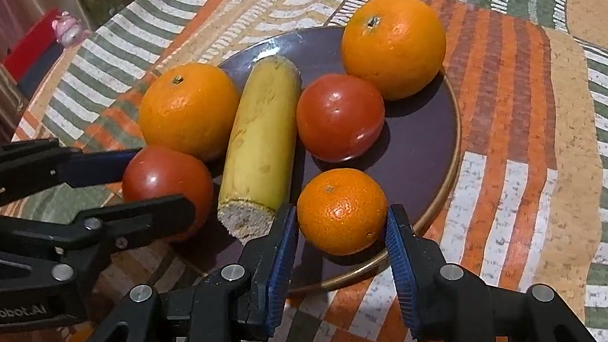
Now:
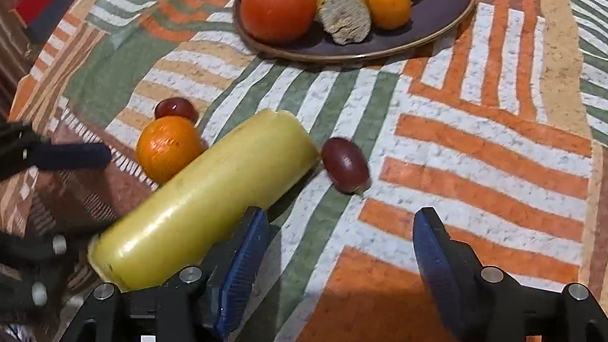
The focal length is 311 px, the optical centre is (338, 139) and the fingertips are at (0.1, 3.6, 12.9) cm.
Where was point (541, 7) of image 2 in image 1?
[555, 140]
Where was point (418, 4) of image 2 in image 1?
[378, 161]
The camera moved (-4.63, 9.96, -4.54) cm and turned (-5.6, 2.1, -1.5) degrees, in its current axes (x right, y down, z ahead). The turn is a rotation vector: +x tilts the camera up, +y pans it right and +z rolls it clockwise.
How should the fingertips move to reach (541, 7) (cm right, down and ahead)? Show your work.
Match in image 1: (555, 140)
Lens distortion: too large to triangulate
Estimated depth ≈ 20.1 cm
Right of the camera ≈ 16.9 cm
Down from the camera ≈ -11.0 cm
Offset = (right, down, depth) - fingertips = (16.9, -11.0, 20.1) - (0.1, 3.6, 12.9) = (16.8, -14.6, 7.2) cm
Between the fingers? no
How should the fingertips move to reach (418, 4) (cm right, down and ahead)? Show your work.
Match in image 1: (378, 161)
Lens distortion: too large to triangulate
Estimated depth ≈ 21.4 cm
Right of the camera ≈ 6.0 cm
Down from the camera ≈ -10.2 cm
Offset = (right, down, depth) - fingertips = (6.0, -10.2, 21.4) - (0.1, 3.6, 12.9) = (5.9, -13.8, 8.5) cm
Between the fingers? no
